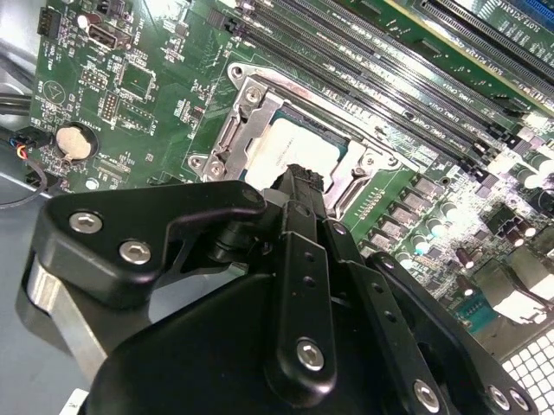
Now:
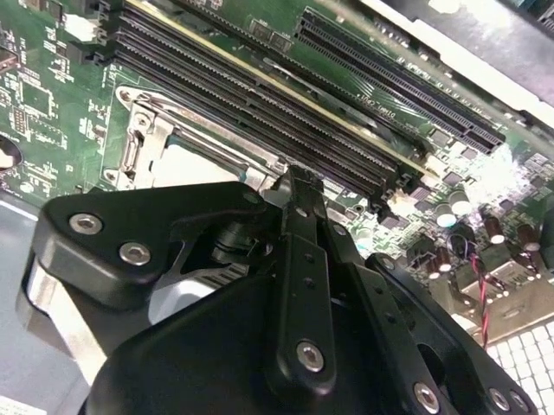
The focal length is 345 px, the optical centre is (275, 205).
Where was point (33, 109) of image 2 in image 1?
[129, 92]
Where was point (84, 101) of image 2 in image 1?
[188, 81]
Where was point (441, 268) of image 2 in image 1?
[527, 233]
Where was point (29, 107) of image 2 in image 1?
[126, 91]
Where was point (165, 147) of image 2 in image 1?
[270, 122]
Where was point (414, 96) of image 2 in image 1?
[518, 56]
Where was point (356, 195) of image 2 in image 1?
[445, 166]
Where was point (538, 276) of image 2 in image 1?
out of view
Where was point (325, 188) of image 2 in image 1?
[416, 162]
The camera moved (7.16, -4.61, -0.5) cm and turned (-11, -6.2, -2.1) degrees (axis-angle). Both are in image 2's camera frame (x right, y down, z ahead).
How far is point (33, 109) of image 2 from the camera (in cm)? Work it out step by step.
In image 1: (129, 92)
Lens distortion: small
With the camera's turn undone = (129, 92) rotated by (11, 6.2, 2.1) degrees = (166, 14)
Shift in x = 166 - 33 = 133 px
Pixels from centre = 166 - 275 = -109 px
Depth = (focal length × move right - pixels from centre × move ahead) / shift = (345 × 7.16 - (-109) × (-0.5)) / 133 = (2470.2 - 54.5) / 133 = 2415.7 / 133 = 18.2 cm
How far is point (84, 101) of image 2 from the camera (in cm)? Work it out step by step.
In image 1: (188, 81)
Lens distortion: small
With the camera's turn undone = (188, 81) rotated by (11, 6.2, 2.1) degrees = (227, 1)
Shift in x = 227 - 84 = 143 px
Pixels from centre = 227 - 275 = -48 px
Depth = (focal length × move right - pixels from centre × move ahead) / shift = (345 × 7.16 - (-48) × (-0.5)) / 143 = (2470.2 - 24) / 143 = 2446.2 / 143 = 17.1 cm
